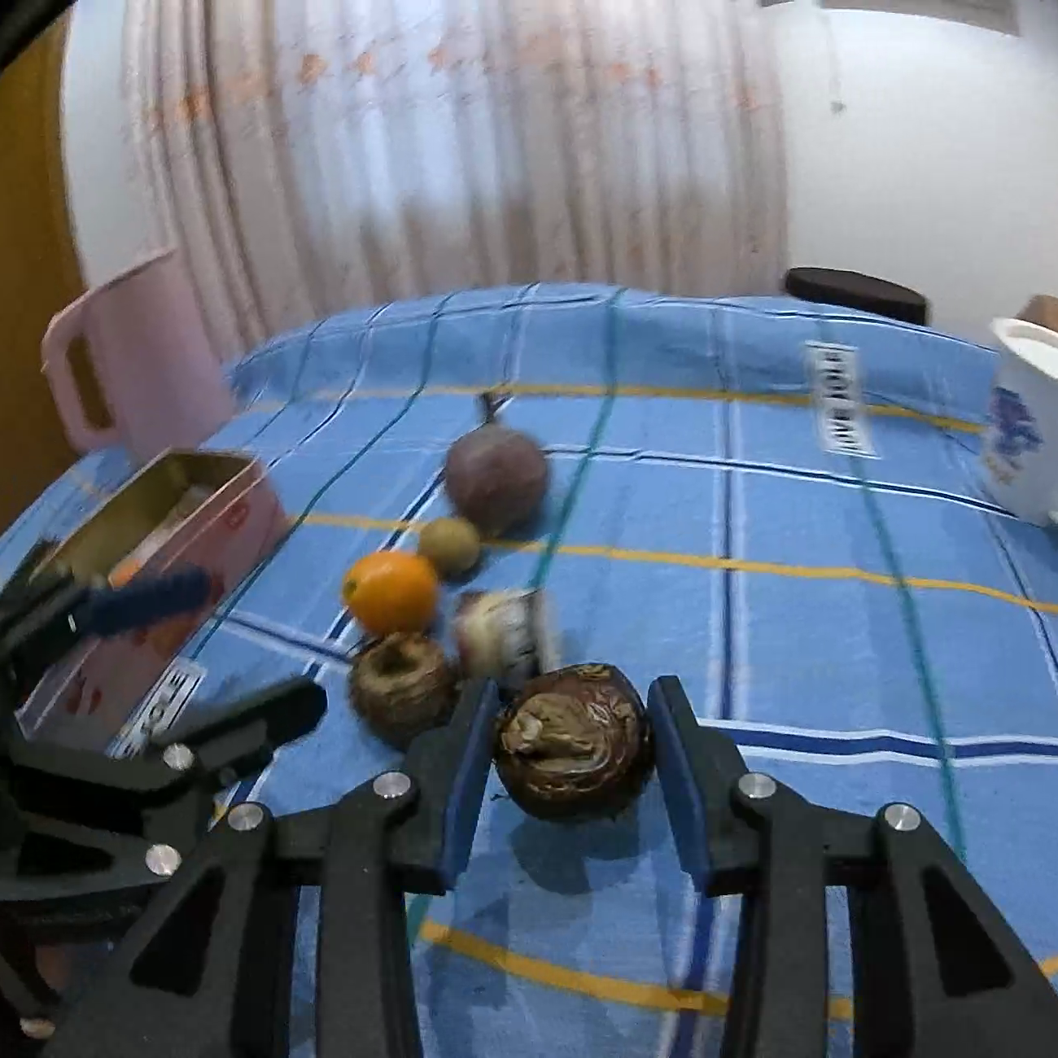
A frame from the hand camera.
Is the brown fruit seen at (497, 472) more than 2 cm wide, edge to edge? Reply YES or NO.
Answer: YES.
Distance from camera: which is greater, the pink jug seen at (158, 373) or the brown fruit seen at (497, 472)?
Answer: The pink jug.
